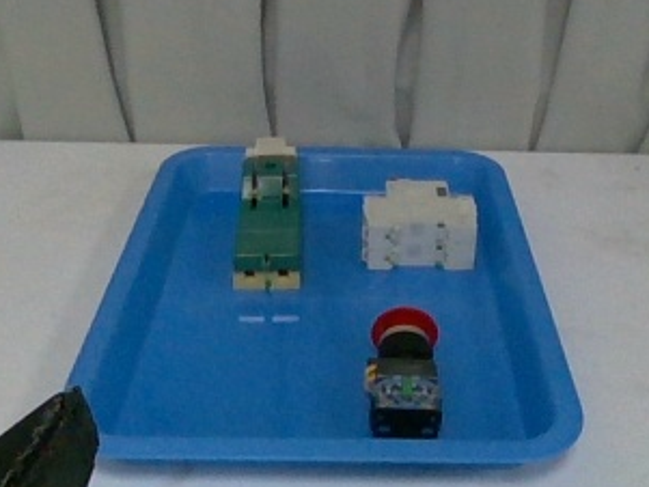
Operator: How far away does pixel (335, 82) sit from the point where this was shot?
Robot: About 705 millimetres
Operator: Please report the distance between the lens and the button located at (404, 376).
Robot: About 450 millimetres
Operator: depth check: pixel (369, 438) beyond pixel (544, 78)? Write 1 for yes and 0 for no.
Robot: 0
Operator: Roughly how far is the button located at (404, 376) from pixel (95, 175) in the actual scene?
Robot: About 367 millimetres
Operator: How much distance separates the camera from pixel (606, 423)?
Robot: About 468 millimetres
